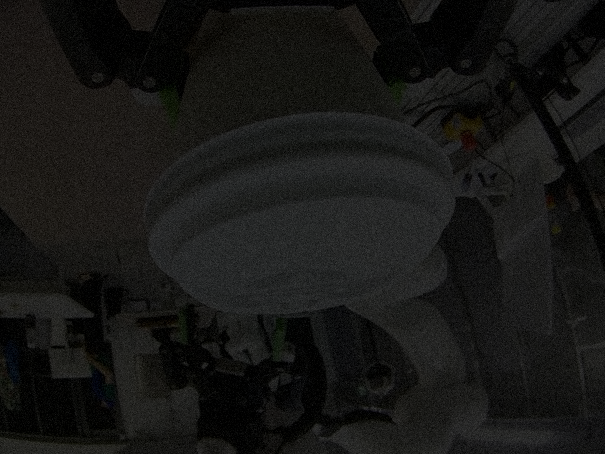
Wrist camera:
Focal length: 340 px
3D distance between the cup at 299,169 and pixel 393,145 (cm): 2.1
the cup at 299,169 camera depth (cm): 6.4
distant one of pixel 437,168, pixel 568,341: pixel 568,341
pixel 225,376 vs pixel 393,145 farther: pixel 225,376
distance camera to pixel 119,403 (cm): 456.1
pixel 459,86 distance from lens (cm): 69.1
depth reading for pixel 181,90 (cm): 10.7
